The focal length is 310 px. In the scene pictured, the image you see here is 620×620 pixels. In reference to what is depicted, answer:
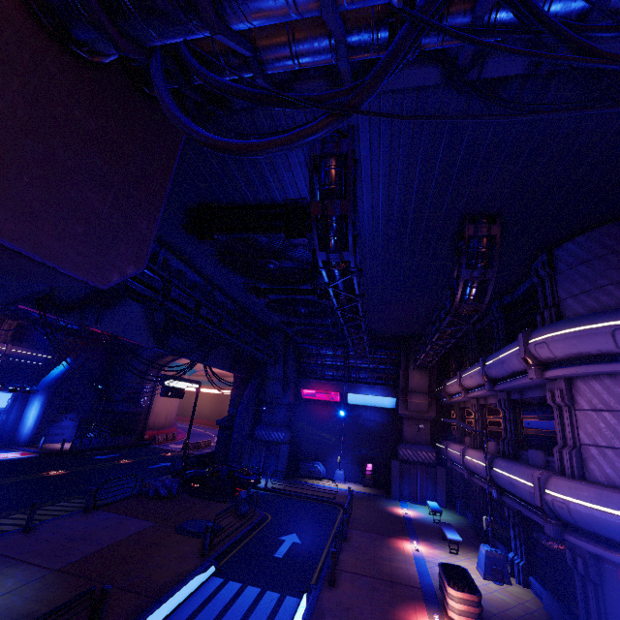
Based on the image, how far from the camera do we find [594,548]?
8.13m

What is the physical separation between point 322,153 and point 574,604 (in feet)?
52.1

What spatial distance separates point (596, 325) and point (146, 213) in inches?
472

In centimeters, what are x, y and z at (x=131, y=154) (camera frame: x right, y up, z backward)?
(-340, 296, -590)

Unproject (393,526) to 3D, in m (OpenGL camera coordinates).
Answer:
(4.84, -12.52, -17.92)

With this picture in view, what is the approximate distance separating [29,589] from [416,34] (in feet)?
52.2

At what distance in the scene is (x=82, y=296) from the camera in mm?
13844

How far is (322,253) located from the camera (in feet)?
29.6

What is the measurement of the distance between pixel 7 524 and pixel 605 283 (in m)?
24.4

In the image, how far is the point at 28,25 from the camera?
4.16m

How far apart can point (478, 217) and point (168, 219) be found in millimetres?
11916

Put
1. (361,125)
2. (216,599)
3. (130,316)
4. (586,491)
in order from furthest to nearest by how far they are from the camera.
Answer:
(130,316) → (216,599) → (586,491) → (361,125)

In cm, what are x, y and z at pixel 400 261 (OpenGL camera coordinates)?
(414, 223, -1416)

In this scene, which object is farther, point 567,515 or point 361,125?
point 567,515

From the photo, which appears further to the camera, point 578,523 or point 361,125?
point 578,523

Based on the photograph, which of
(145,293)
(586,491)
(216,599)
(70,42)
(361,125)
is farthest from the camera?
(145,293)

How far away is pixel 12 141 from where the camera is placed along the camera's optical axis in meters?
4.03

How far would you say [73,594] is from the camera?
29.5ft

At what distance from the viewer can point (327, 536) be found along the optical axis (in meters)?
15.9

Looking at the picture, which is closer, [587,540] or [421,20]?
[421,20]

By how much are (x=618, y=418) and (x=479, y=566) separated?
9.45m

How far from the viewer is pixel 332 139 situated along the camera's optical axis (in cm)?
778

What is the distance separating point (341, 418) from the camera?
99.9 ft
